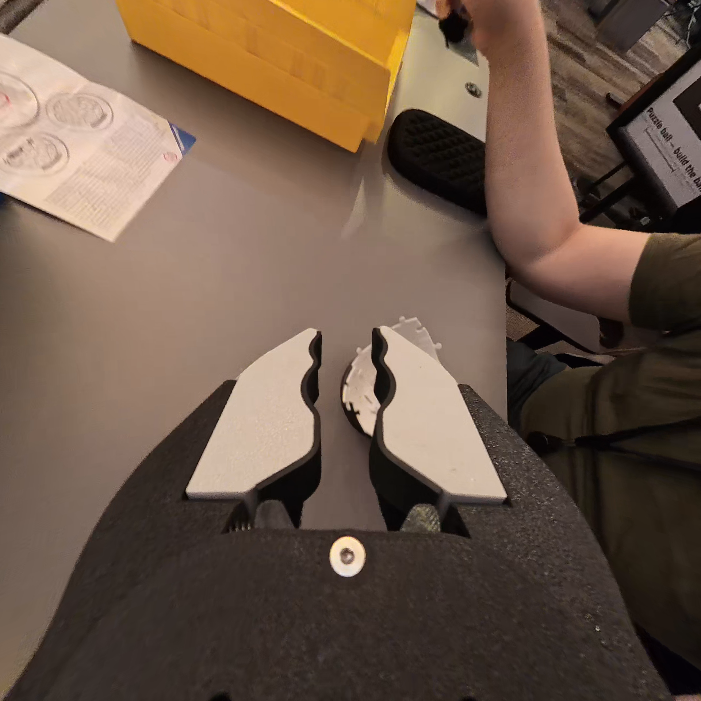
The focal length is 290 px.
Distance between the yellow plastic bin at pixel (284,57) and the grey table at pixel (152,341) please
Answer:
Roughly 30.4 cm
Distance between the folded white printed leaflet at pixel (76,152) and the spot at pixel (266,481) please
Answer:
Roughly 36.3 cm
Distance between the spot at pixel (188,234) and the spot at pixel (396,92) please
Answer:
Roughly 39.2 cm
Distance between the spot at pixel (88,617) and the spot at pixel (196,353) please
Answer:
Roughly 22.6 cm
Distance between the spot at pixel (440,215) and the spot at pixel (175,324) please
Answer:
Roughly 34.5 cm
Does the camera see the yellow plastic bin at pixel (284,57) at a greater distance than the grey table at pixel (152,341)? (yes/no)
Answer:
Yes
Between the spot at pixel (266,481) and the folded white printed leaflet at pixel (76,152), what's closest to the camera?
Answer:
The spot at pixel (266,481)
